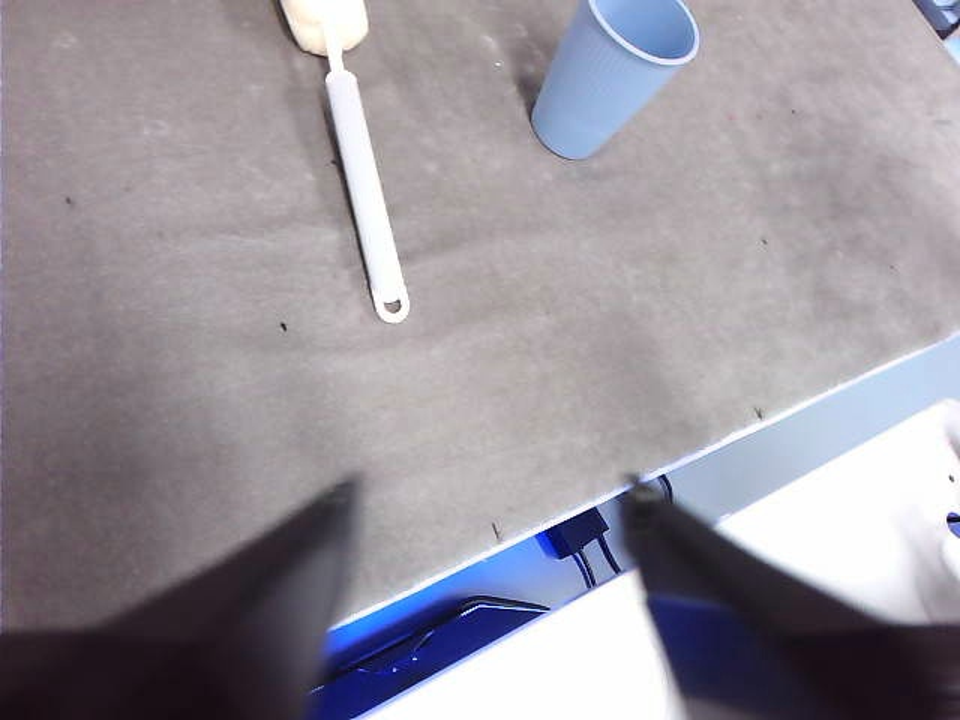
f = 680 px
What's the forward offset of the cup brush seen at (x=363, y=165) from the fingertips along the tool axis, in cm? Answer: 31.5 cm
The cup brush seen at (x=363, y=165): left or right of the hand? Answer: left
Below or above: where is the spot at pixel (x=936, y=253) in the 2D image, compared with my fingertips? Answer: above
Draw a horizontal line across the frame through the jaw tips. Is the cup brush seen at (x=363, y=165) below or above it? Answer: above
